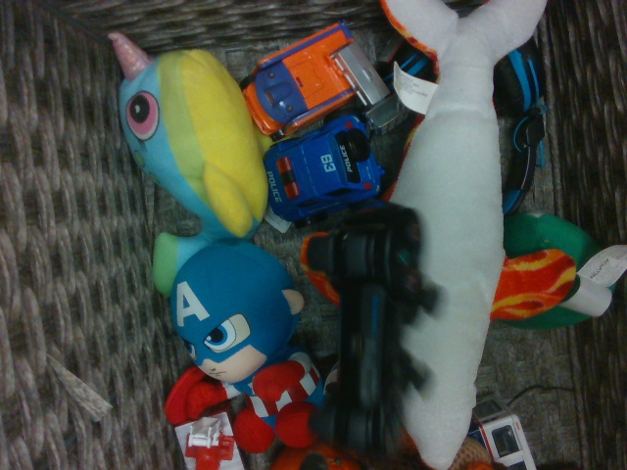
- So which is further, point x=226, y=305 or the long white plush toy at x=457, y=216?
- Point x=226, y=305.
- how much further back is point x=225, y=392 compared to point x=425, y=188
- About 0.091 m further away.
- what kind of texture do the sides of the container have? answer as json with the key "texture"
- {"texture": "woven"}
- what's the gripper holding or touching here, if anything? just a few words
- can't tell, no gripper visible
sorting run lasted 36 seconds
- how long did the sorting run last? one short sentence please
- the sorting run lasted 36 seconds.
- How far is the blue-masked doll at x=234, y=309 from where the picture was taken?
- Roughly 0.340 m.
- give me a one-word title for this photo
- toys
